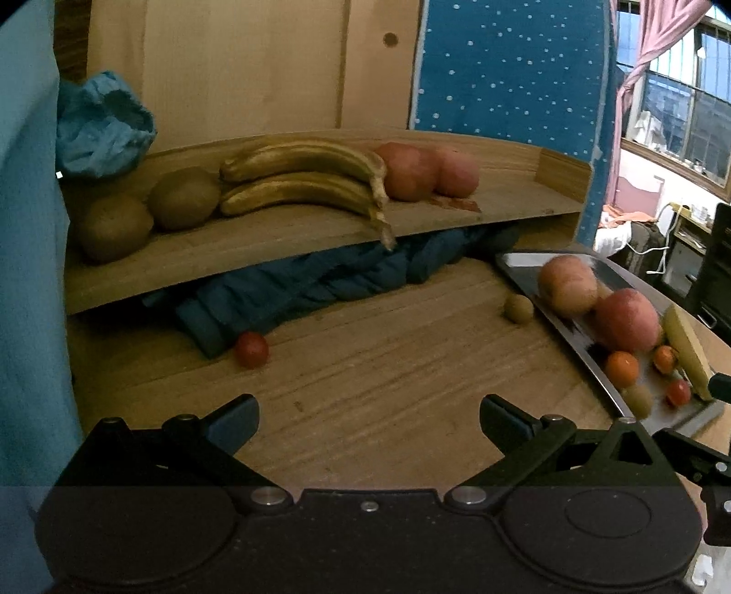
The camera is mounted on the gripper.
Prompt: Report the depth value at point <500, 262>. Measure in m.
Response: 0.376 metres

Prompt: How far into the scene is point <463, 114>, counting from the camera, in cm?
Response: 40.8 centimetres

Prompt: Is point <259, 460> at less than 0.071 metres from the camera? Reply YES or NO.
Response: NO

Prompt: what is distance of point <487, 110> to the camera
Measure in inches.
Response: 16.7 inches

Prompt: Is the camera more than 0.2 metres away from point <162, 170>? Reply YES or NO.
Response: YES

